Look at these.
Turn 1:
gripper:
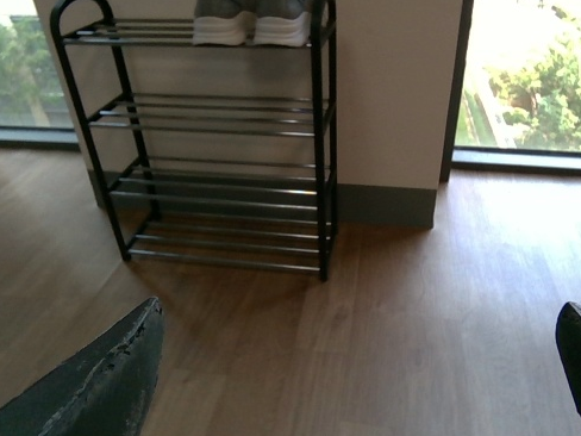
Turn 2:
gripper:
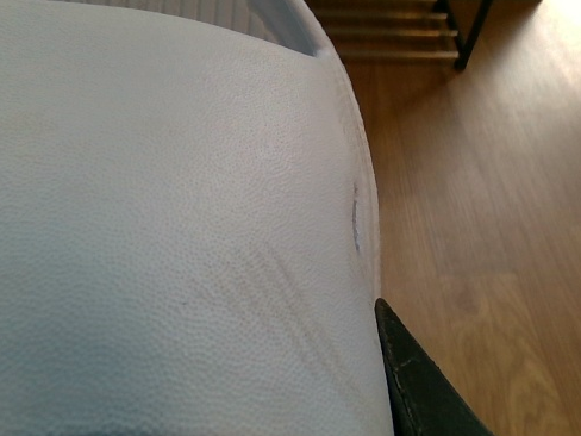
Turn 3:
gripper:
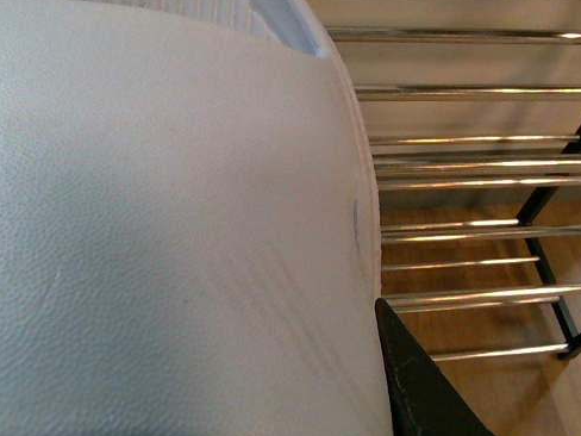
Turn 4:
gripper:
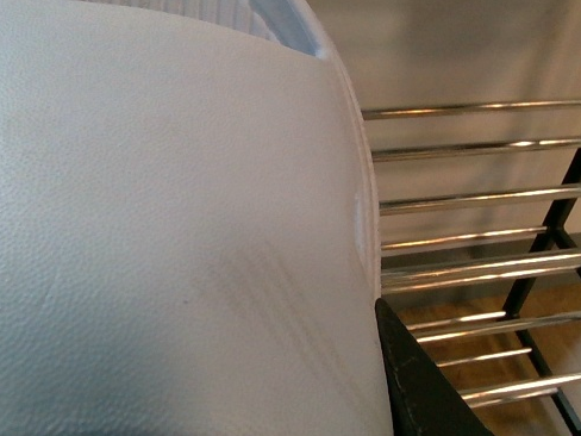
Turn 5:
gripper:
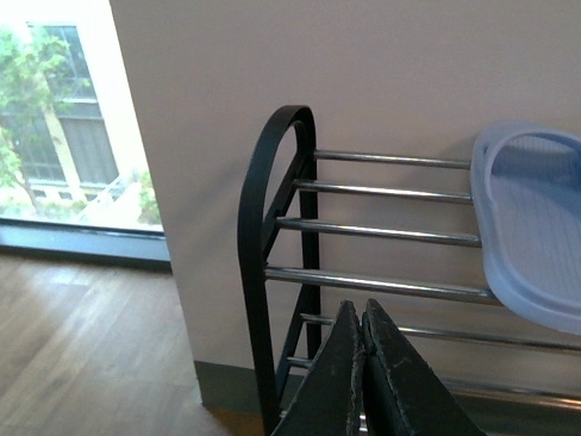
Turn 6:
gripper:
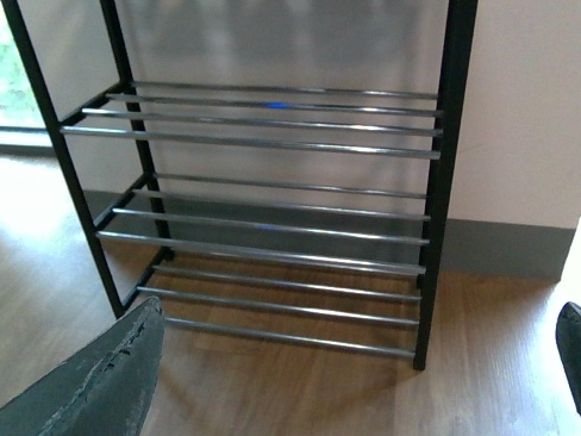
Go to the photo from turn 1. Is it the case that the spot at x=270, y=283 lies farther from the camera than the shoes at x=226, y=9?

yes

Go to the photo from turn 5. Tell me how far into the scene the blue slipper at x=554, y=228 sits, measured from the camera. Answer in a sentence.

The camera is separated from the blue slipper at x=554, y=228 by 30.8 centimeters.

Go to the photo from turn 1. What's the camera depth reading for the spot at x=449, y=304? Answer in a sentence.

The distance between the lens and the spot at x=449, y=304 is 91.6 centimeters.

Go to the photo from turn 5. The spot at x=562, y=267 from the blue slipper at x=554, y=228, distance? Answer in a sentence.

The actual distance between the spot at x=562, y=267 and the blue slipper at x=554, y=228 is close to 4.5 centimeters.

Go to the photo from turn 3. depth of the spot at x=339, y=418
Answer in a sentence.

The estimated depth of the spot at x=339, y=418 from the camera is 6.3 centimeters.

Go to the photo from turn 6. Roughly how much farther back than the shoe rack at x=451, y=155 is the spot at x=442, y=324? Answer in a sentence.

The camera's distance to the spot at x=442, y=324 is greater than its distance to the shoe rack at x=451, y=155 by 26.5 centimeters.

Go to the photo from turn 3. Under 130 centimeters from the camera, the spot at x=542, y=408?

yes

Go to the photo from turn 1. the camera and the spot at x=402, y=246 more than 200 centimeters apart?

no

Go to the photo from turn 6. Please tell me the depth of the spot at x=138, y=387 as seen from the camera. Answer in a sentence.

Relative to the camera, the spot at x=138, y=387 sits at a depth of 8.8 centimeters.

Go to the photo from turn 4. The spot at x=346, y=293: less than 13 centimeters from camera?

yes

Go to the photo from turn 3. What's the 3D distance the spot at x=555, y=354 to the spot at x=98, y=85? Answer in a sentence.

The 3D distance between the spot at x=555, y=354 and the spot at x=98, y=85 comes to 67.2 centimeters.

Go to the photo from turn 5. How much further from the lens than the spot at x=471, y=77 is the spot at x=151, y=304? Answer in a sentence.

The front-to-back separation from the spot at x=471, y=77 back to the spot at x=151, y=304 is 57.9 centimeters.

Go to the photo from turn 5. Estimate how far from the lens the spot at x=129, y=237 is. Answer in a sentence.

From the lens, the spot at x=129, y=237 is about 116.1 centimeters away.

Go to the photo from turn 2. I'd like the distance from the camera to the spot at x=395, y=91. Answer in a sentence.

Relative to the camera, the spot at x=395, y=91 sits at a depth of 74.5 centimeters.

